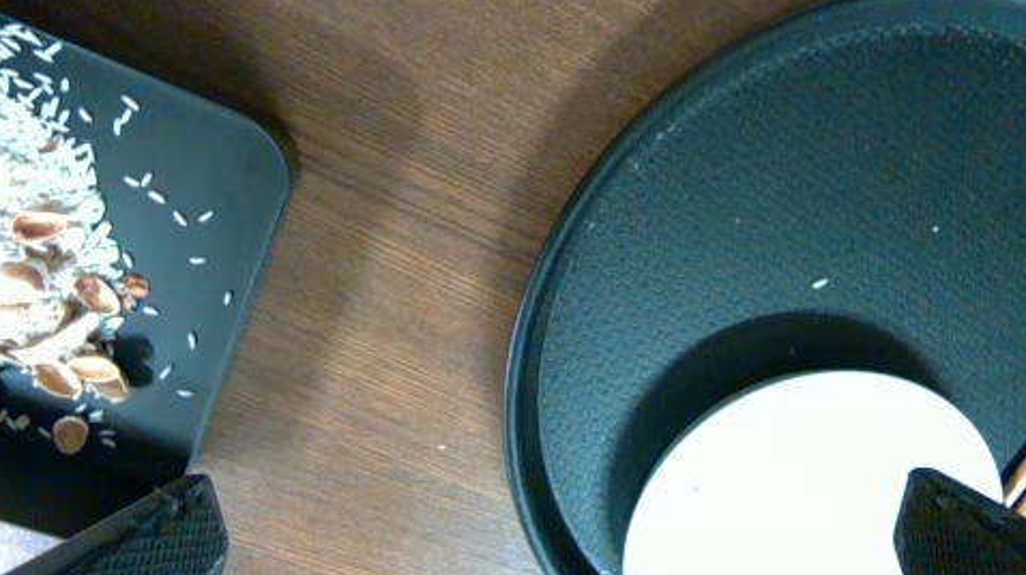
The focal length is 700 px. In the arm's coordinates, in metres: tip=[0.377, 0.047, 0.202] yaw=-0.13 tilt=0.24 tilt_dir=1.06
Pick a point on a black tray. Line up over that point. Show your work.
Black tray: at (947, 149)
Going straight down, the gripper lands at: (521, 228)
Gap right in the picture: about 0.190 m
Gap up in the picture: about 0.036 m
Picture right, in the arm's axes = (cos(yaw), sin(yaw)) = (cos(-0.13), sin(-0.13)) = (0.992, -0.130)
Picture up, in the arm's axes = (-sin(yaw), cos(yaw)) = (0.130, 0.992)
Move = gap right * picture right + gap up * picture up = 0.190 * (0.992, -0.130) + 0.036 * (0.130, 0.992) = (0.193, 0.011) m
New position = tip + move = (0.377, 0.047) + (0.193, 0.011) = (0.570, 0.058) m
Length of the move = sqrt(0.193^2 + 0.011^2) = 0.193 m
Lined up before moving (within 0.02 m)? 0.193 >= 0.02, so no
